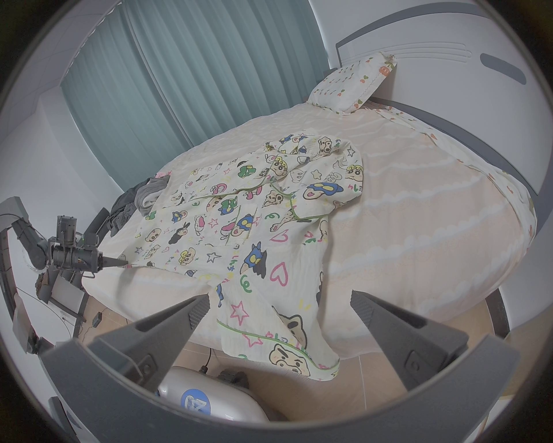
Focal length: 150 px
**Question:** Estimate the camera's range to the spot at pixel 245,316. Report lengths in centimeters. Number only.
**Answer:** 15.1

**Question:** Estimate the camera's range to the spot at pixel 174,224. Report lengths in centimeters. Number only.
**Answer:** 33.9

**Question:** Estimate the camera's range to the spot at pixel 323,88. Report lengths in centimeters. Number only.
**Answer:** 73.3

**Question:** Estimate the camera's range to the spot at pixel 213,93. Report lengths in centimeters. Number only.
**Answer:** 112.8

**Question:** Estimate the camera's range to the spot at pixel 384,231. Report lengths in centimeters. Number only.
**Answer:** 16.7

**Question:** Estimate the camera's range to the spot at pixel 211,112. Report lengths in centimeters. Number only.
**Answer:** 126.5

